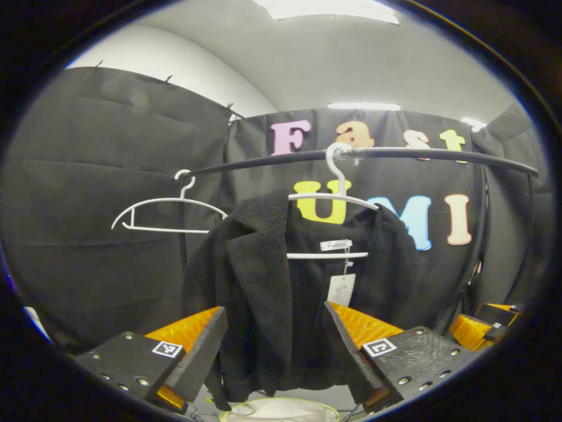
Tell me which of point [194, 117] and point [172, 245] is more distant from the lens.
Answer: Point [194, 117].
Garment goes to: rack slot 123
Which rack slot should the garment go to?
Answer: The garment should go to rack slot 123.
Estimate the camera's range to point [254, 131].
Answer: 1.312 m.
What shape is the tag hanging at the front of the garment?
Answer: Rectangular.
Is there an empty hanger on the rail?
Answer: Yes, there is.
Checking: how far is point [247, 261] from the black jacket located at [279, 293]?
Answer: 0.053 m.
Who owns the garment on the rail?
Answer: The photo can't tell us that.
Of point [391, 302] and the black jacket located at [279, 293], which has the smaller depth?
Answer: The black jacket located at [279, 293].
